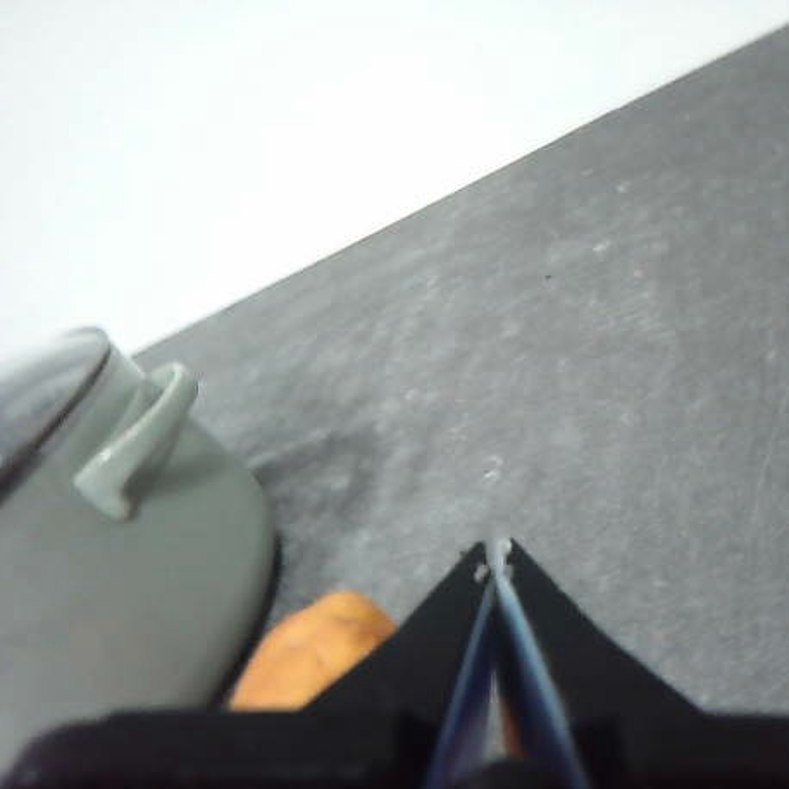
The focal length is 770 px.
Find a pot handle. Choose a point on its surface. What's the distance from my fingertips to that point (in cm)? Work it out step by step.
Where the fingertips would meet: pixel (495, 560), depth ≈ 13.4 cm
Pot handle: pixel (147, 440), depth ≈ 30.0 cm
Ahead = object depth − fingertip depth = 30.0 − 13.4 = 16.6 cm
Right of the fingertips ≈ -13.4 cm
Down from the fingertips ≈ -1.5 cm
Total distance = √(ahead² + right² + down²) = √(16.6² + (-13.4)² + (-1.5)²) = 21.4 cm
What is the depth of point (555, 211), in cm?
60.5
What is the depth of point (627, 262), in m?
0.476
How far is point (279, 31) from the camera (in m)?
0.725
